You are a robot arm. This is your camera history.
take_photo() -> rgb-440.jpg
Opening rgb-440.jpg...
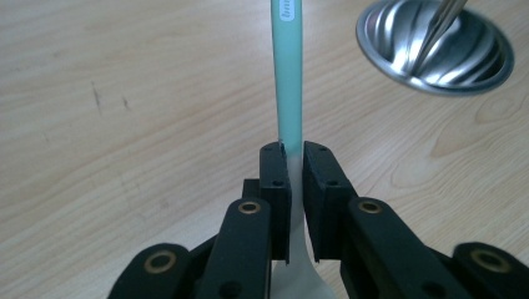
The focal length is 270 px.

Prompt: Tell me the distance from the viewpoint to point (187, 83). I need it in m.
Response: The camera is 0.24 m from point (187, 83).

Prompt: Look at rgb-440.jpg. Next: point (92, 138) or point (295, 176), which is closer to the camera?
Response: Point (295, 176) is in front.

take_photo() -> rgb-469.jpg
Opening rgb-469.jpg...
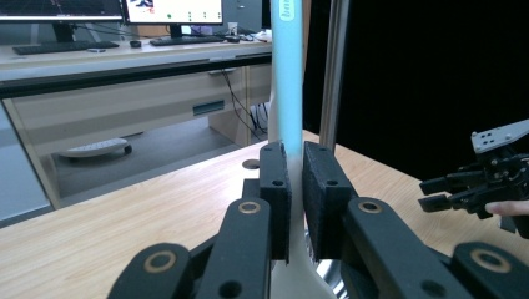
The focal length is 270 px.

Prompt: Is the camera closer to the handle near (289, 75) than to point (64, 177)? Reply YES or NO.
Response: YES.

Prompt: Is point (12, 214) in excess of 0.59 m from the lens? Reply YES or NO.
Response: YES.

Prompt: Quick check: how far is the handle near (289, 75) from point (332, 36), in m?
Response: Roughly 0.18 m.

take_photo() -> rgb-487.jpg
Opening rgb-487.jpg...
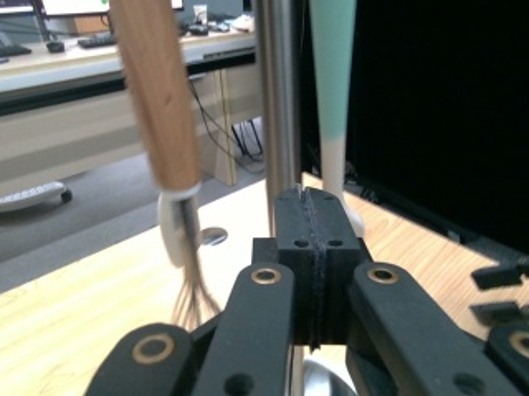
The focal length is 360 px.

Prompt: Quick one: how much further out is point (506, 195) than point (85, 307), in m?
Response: 0.61 m behind.

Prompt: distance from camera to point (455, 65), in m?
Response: 1.03 m or so.

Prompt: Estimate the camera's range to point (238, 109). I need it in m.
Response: I'd say 1.65 m.

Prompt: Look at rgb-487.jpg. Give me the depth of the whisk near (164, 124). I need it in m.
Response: About 0.10 m from the camera.

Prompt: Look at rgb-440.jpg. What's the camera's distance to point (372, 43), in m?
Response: Depth: 0.26 m.

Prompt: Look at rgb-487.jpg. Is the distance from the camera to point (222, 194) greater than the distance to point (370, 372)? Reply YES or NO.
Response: YES.

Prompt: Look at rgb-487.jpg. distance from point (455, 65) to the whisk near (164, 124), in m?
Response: Around 1.15 m, point to point.

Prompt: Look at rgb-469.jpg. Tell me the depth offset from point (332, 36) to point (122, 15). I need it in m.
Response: That's about 1.26 m.

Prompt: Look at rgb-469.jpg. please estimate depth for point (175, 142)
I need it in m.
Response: 2.01 m from the camera.

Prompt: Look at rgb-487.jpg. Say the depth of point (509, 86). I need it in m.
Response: It's roughly 0.94 m from the lens.

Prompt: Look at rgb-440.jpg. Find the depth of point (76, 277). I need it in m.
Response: 0.16 m or so.

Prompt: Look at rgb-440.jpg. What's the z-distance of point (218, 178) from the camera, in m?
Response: I'd estimate 0.19 m.

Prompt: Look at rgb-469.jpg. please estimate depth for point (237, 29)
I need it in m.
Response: I'd say 2.12 m.

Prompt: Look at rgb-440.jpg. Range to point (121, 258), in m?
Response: The depth is 0.17 m.

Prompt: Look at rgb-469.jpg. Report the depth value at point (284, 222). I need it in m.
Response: Around 0.08 m.

